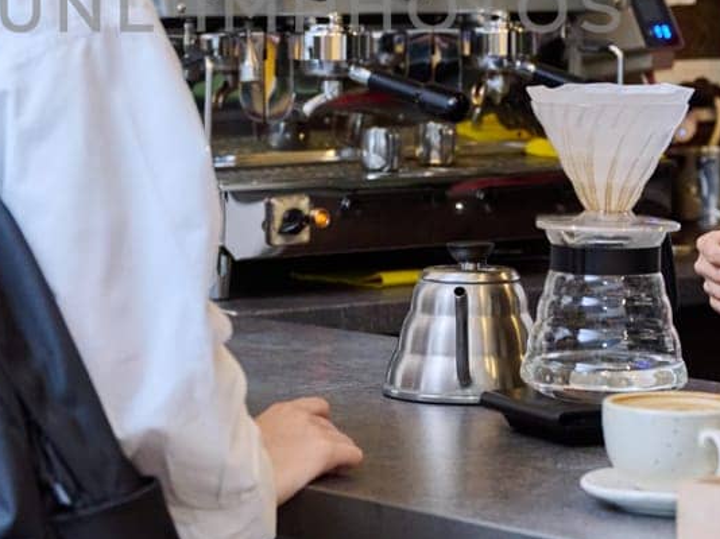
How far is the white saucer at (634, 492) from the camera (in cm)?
161.6
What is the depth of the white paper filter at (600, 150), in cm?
195.1
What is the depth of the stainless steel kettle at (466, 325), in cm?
205.5
